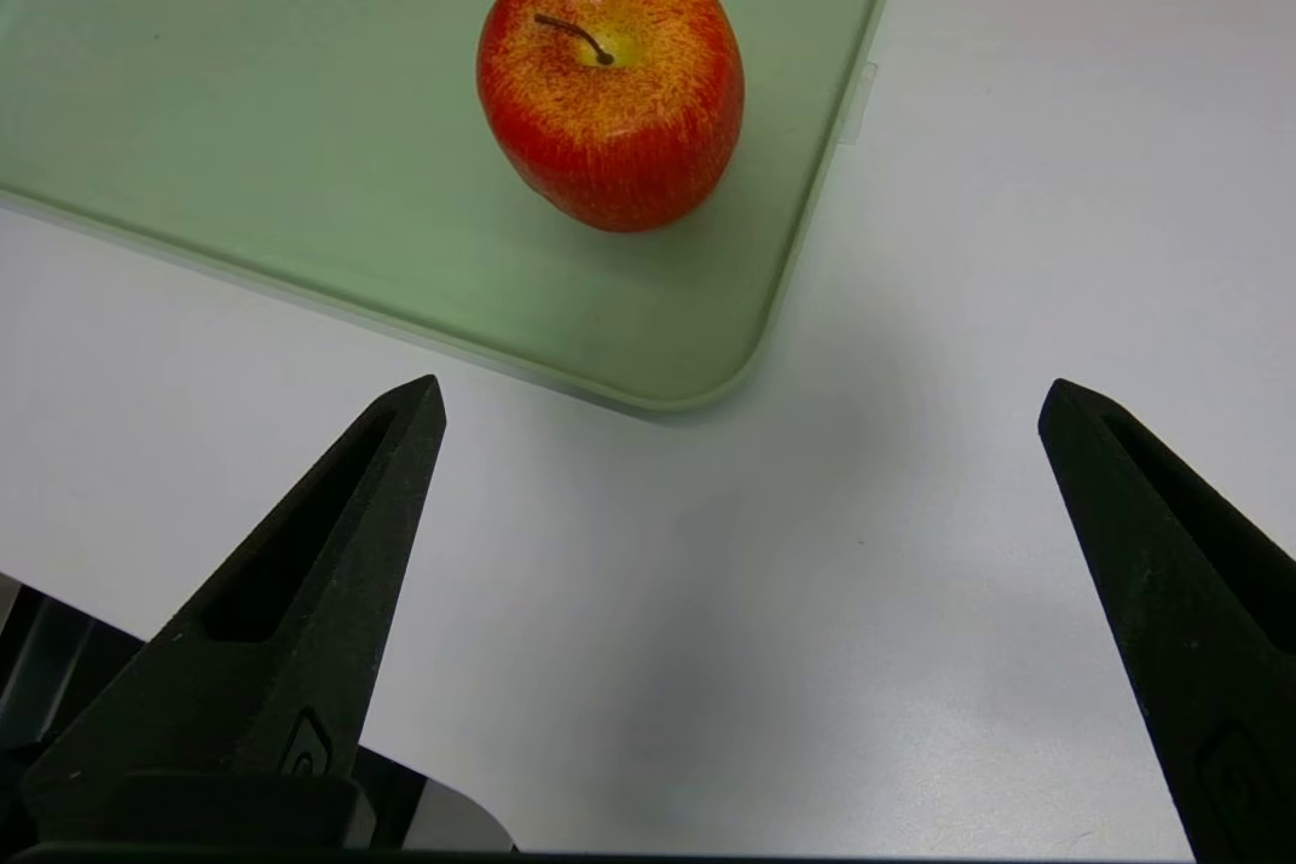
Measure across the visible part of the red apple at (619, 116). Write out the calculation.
Real span: about 7.3 cm
Endpoints: (486, 116), (741, 116)
Span in the image = 741 - 486 = 255 px
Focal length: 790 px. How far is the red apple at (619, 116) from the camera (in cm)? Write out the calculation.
Depth = focal length * real span / span in the image = 790 * 7.3 / 255 = 22.6 cm
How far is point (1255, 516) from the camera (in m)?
0.231
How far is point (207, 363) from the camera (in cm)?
30.5
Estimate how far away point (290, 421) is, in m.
0.295
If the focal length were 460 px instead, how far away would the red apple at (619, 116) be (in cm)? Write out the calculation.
Depth = focal length * real span / span in the image = 460 * 7.3 / 255 = 13.2 cm
